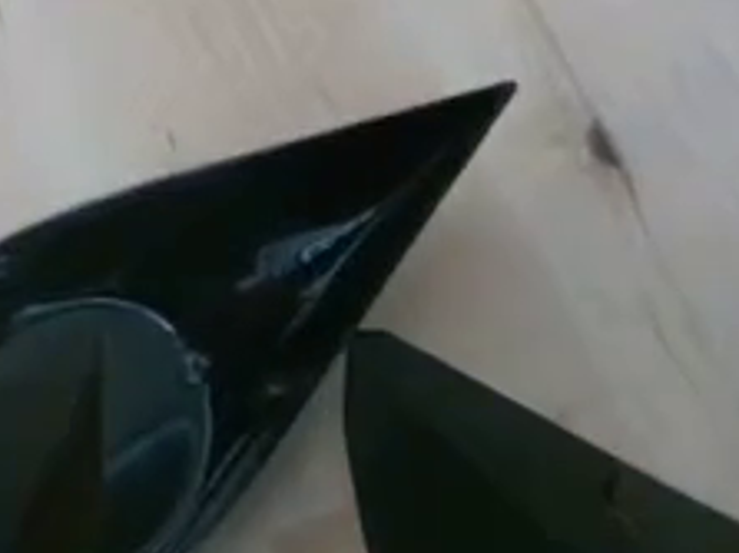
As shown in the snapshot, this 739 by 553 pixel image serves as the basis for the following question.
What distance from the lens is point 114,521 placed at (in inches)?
5.09

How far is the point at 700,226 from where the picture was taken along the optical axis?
13.1 centimetres

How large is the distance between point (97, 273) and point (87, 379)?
44 mm

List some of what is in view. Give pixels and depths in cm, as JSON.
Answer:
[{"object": "teardrop plate", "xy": [190, 332], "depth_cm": 12.9}]

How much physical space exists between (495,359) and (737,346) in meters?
0.025

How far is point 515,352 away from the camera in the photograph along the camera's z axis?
0.134m

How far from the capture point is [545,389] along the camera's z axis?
13.2 centimetres

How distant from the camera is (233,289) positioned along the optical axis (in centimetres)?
12.5

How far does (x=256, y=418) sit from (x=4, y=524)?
0.064 metres

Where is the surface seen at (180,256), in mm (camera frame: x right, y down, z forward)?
(-23, -2, 127)

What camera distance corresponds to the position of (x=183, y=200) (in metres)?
0.125

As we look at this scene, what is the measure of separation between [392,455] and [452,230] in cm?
4.8

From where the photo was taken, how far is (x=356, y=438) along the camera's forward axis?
0.105 metres

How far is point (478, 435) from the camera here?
0.277 feet

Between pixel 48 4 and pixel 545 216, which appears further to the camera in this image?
pixel 48 4

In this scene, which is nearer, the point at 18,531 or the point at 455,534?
the point at 18,531

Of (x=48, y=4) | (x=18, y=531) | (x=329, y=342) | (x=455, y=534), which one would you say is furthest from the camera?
(x=48, y=4)

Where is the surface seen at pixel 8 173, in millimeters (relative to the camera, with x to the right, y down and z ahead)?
(-56, -16, 158)
